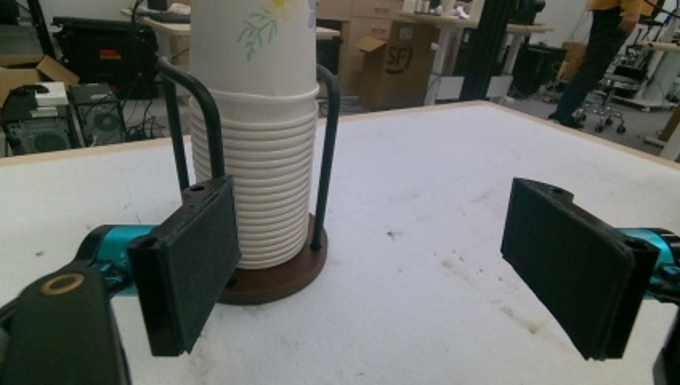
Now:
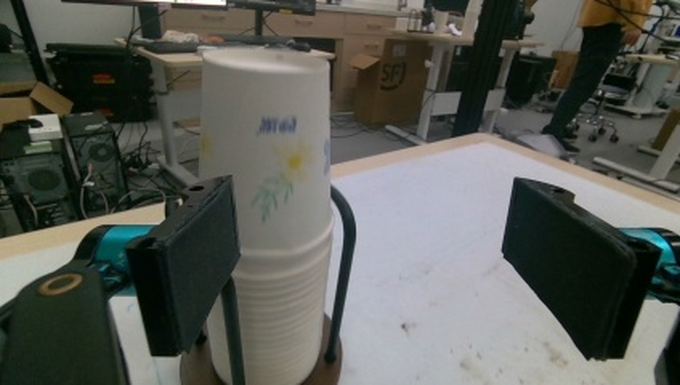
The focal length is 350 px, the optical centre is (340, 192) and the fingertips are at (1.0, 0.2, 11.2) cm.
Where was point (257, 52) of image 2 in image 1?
out of view
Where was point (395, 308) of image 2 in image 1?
[382, 220]
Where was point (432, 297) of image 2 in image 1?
[420, 214]
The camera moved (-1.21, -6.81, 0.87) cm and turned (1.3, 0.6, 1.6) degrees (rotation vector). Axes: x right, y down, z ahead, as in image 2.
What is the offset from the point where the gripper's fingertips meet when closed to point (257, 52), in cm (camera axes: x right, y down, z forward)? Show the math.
Match in image 1: out of view, so can't triangulate
Depth by eye ≈ 14.9 cm
Right of the camera = (x − centre x) × depth / focal length = (257 − 340) × 14.9 / 350 = -3.5 cm
Down from the camera = (y − centre y) × depth / focal length = (52 − 192) × 14.9 / 350 = -6.0 cm
From the fingertips = (right, down, depth) − fingertips = (-3.5, -6.0, 14.9) − (1.0, 0.2, 11.2) = (-4.5, -6.2, 3.7) cm
Would closing now pinch that exact spot? no
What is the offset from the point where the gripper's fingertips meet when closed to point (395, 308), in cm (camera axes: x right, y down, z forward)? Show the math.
Match in image 1: (382, 220)
Lens distortion: small
Corrected for the turn = (382, 220) rotated by (-1.3, -0.6, -1.6) degrees = (379, 227)
Parallax in y = 227 − 308 = -81 px
Pixels from centre = 227 − 192 = 35 px
Depth = (focal length × move down − pixels from centre × move ahead) / parallax = (350 × (-6.81) − 35 × 0.87) / (-81) = (-2383.5 − 30.45) / (-81) = -2413.95 / (-81) = 29.8 cm
Right of the camera = (x − centre x) × depth / focal length = (395 − 340) × 29.8 / 350 = 4.7 cm
Down from the camera = (y − centre y) × depth / focal length = (308 − 192) × 29.8 / 350 = 9.9 cm
From the fingertips = (right, down, depth) − fingertips = (4.7, 9.9, 29.8) − (1.0, 0.2, 11.2) = (3.7, 9.7, 18.6) cm
Would closing now pinch that exact spot? no
